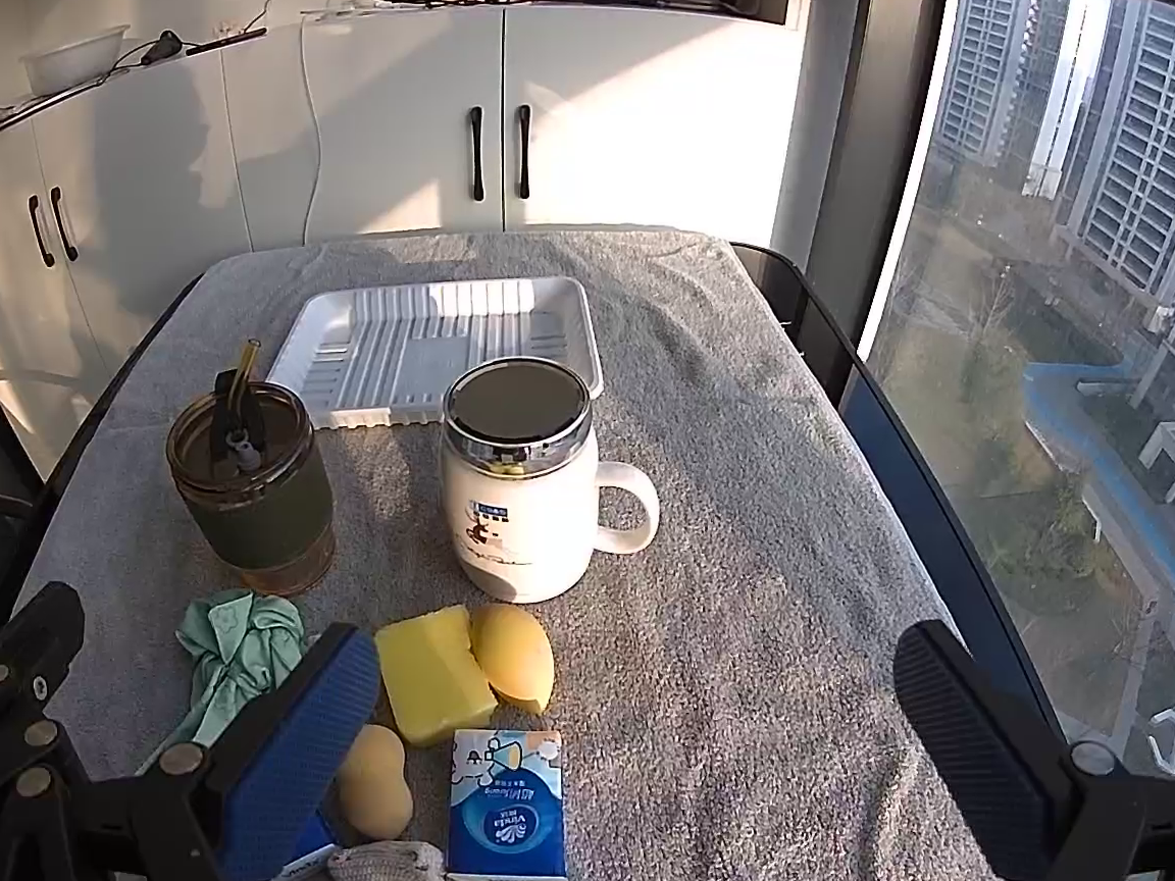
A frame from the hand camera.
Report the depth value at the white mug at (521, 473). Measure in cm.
29.8 cm

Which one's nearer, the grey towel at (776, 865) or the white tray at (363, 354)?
the grey towel

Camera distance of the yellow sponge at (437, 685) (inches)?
11.3 in

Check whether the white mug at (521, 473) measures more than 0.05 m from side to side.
yes

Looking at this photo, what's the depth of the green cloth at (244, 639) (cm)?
27.7 cm

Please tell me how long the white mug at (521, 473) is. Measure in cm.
13.3 cm

